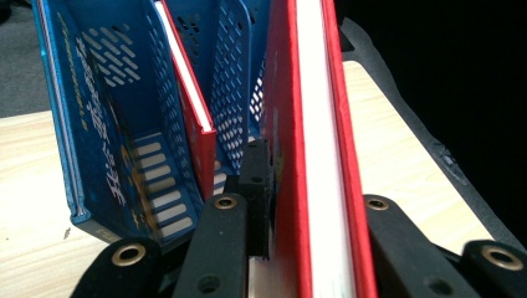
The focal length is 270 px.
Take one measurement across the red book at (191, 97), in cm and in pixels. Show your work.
True size ≈ 17.1 cm
Edges: (175, 27), (213, 187)
Apparent size = √((213 − 175)² + (187 − 27)²) = 164 px
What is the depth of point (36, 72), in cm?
118.9
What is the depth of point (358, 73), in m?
0.683
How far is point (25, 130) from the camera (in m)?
0.431
